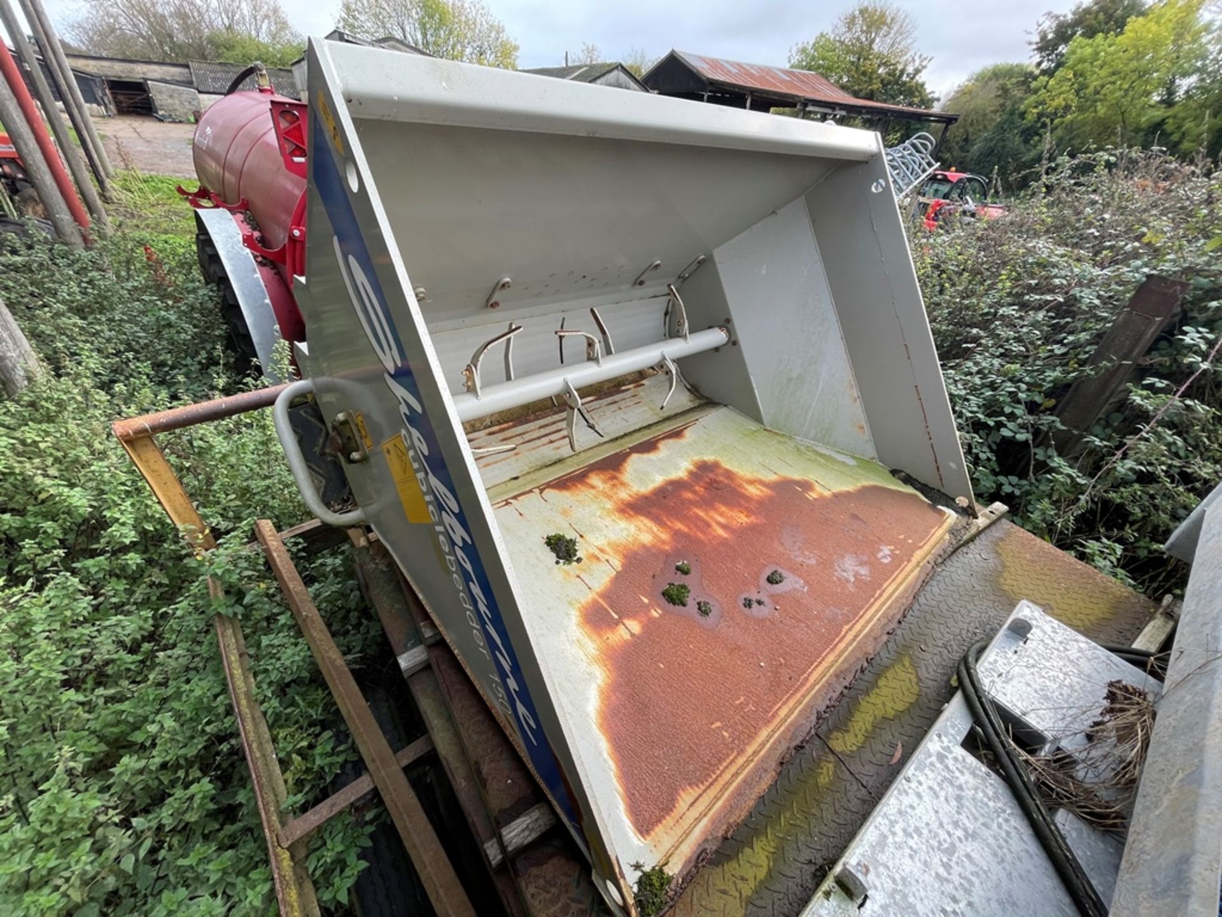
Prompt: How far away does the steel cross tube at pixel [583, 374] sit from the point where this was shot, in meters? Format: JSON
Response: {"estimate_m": 2.884}

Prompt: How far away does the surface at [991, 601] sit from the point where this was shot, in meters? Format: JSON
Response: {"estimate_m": 2.615}

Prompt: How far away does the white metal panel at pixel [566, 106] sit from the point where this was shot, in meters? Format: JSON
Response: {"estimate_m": 1.795}

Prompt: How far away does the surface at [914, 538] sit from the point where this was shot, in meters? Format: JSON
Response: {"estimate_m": 2.754}

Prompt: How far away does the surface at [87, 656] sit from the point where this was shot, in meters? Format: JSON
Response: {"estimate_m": 2.922}

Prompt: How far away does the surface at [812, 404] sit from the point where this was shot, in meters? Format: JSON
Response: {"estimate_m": 3.311}

